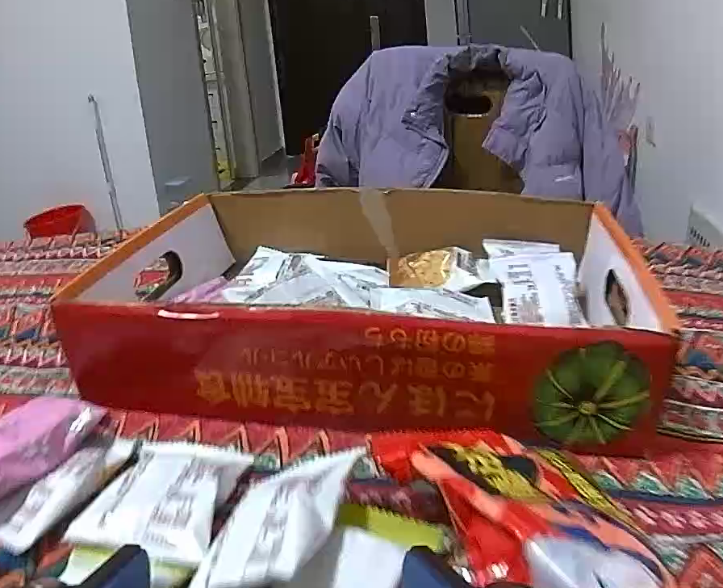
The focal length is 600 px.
How far off is the point at (319, 317) from whoever took this picture? A rough figure will do.
Roughly 27 cm.
How far off is the point at (328, 581) from whoever took this picture? A rough figure will do.
Roughly 19 cm.
How far off is the point at (39, 333) from whoever took this picture? A rough figure will do.
Roughly 43 cm.
How far off is the point at (92, 171) from whoever took this picture? A rough figure will do.
Roughly 275 cm.
How far off is the point at (160, 249) from whoever took this picture? A rough figure will do.
Roughly 43 cm.
How far off is the point at (602, 463) from whoever took this picture? A rough figure will do.
Roughly 27 cm.
Can you tell how far the point at (177, 308) is from the camera? A rough figure will do.
Roughly 29 cm from the viewpoint.
